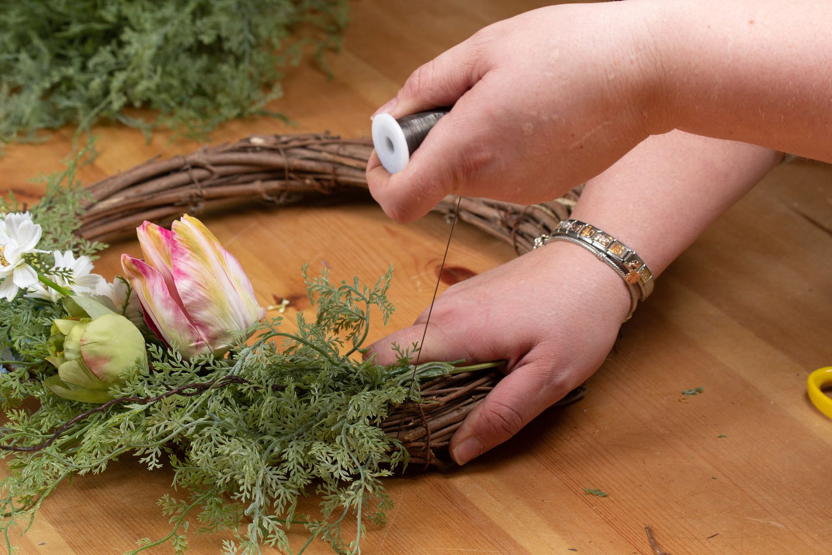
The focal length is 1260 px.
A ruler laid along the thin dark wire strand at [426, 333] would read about 14 cm.
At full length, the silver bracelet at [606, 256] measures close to 6 cm.
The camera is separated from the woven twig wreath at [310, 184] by 83 cm.
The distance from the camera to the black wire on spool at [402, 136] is 56 cm.
